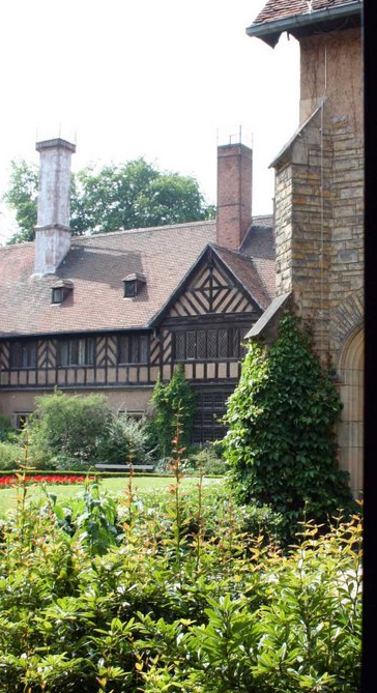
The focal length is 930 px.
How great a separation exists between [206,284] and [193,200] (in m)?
19.8

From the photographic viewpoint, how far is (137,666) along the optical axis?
242 cm

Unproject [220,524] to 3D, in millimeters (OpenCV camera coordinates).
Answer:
(127, 716, 3694)

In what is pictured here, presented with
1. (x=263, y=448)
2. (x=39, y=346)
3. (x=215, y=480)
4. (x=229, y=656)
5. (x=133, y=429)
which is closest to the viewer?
(x=229, y=656)

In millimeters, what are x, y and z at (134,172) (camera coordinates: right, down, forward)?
(-2795, -8927, 48167)

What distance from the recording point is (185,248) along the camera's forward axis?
33794 millimetres

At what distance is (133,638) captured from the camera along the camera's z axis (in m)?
2.92

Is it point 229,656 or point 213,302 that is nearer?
point 229,656

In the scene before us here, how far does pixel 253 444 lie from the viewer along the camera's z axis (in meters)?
11.3

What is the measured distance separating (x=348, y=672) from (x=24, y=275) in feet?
116

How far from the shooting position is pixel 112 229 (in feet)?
158

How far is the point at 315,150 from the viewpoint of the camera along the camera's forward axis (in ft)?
37.4

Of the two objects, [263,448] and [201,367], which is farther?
[201,367]

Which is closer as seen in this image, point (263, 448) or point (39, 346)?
point (263, 448)

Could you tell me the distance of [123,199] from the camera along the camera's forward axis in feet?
158

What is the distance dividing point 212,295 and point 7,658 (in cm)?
2665

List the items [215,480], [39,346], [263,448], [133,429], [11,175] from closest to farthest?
[263,448], [215,480], [133,429], [39,346], [11,175]

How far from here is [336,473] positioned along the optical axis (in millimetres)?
11108

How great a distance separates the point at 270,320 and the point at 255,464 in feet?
5.74

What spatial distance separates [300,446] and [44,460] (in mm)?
15726

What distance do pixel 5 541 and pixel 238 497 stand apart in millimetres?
7508

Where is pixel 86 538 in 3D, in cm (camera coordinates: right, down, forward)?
(-50, 93, 448)

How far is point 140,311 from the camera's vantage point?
1257 inches
